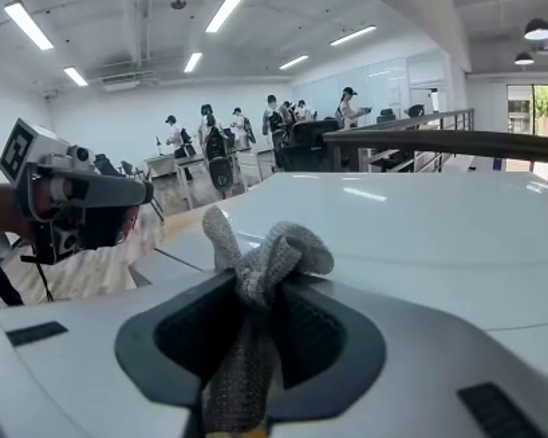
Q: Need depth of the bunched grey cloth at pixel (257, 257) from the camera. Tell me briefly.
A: Roughly 0.10 m from the viewpoint.
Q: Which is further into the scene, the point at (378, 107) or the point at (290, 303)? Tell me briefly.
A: My answer is the point at (378, 107).
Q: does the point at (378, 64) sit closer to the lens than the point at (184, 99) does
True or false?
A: True
